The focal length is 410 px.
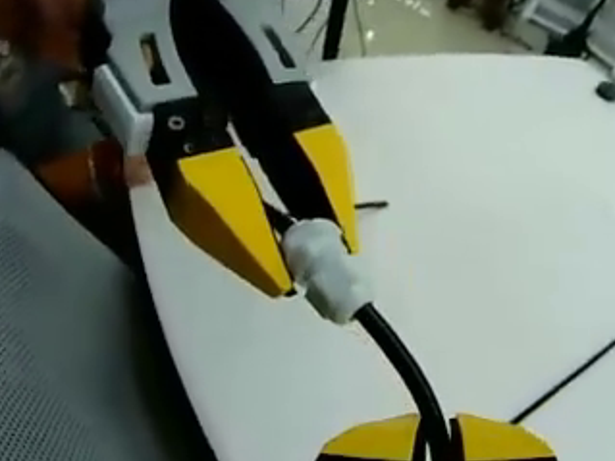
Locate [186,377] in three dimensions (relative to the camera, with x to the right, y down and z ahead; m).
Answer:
(-0.101, 0.112, 0.299)

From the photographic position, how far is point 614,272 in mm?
395

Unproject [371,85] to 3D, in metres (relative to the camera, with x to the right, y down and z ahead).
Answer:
(0.095, -0.232, 0.622)

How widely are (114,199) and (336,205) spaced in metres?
0.38

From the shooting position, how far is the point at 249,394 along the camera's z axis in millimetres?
295

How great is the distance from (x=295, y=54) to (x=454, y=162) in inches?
15.85

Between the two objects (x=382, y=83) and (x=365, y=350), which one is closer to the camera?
(x=365, y=350)

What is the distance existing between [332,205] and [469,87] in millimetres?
650

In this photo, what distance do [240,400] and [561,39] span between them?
2.73 metres

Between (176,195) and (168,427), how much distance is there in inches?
9.22

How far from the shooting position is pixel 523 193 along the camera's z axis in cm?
47.7

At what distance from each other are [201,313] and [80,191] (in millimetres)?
219

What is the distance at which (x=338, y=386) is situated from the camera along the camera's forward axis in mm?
303

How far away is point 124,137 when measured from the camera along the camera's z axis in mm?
117

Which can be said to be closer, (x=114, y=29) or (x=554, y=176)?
(x=114, y=29)

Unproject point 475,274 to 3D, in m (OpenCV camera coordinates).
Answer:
(0.167, 0.046, 0.384)

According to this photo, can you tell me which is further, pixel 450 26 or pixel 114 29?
pixel 450 26

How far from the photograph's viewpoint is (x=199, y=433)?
280 mm

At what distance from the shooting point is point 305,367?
31.3 centimetres

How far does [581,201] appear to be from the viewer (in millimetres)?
480

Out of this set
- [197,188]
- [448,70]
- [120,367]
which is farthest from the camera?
[448,70]

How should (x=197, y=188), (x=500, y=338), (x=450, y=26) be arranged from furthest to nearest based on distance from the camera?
(x=450, y=26)
(x=500, y=338)
(x=197, y=188)

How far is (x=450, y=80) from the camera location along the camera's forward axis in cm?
67.5
